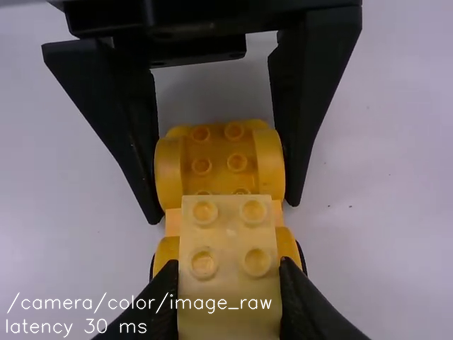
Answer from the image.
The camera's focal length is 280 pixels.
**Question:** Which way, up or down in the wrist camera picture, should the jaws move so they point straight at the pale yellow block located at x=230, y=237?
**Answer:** up

